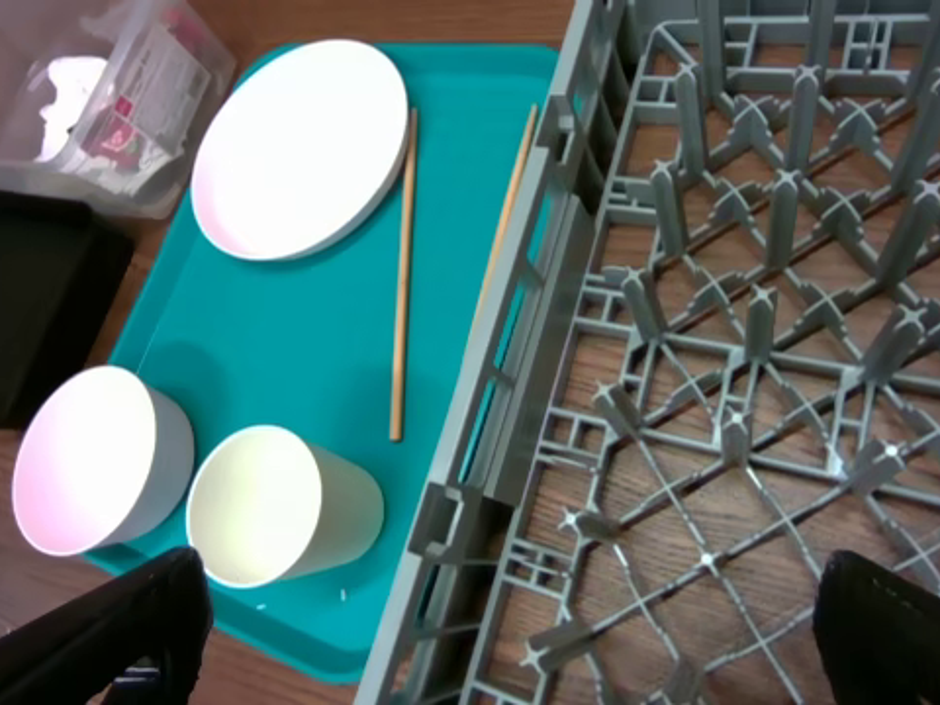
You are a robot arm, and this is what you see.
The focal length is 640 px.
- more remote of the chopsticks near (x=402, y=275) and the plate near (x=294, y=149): plate
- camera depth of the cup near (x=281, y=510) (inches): 11.8
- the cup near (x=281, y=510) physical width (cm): 9.6
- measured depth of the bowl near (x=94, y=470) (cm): 43.4
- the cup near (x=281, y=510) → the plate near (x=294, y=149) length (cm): 30.5
